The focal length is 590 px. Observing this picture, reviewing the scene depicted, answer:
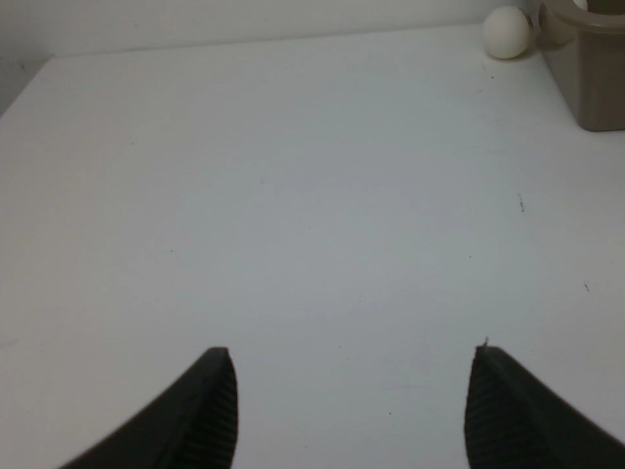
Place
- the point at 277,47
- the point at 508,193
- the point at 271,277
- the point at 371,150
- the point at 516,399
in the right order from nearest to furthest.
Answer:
the point at 516,399
the point at 271,277
the point at 508,193
the point at 371,150
the point at 277,47

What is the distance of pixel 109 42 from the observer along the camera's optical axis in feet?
1.858

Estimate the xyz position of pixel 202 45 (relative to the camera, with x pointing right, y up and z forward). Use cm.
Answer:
(-10.1, 17.4, 55.1)

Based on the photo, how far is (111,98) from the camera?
1.611 feet

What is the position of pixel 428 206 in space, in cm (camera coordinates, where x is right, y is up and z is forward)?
(6.9, 1.6, 34.5)

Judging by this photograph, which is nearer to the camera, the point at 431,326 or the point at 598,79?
the point at 431,326

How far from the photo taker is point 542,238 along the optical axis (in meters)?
0.316

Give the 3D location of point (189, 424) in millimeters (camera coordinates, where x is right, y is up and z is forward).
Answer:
(-18, -28, 87)

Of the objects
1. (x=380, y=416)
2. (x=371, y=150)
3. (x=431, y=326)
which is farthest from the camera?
(x=371, y=150)

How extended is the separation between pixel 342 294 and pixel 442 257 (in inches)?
2.31

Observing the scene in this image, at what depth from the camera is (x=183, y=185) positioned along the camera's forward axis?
15.19 inches

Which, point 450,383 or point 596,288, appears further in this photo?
point 596,288

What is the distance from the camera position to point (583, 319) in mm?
275

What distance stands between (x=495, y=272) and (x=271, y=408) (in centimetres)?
13.3

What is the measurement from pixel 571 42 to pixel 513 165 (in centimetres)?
7.8

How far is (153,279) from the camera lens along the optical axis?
324 millimetres

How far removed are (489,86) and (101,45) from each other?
0.362 meters

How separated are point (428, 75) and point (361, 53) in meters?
0.071

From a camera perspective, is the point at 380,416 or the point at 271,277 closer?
the point at 380,416

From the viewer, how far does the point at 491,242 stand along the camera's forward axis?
1.042 feet

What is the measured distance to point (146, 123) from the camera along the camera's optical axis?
1.486ft

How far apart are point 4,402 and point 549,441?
267mm

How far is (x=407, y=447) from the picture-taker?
0.238 m
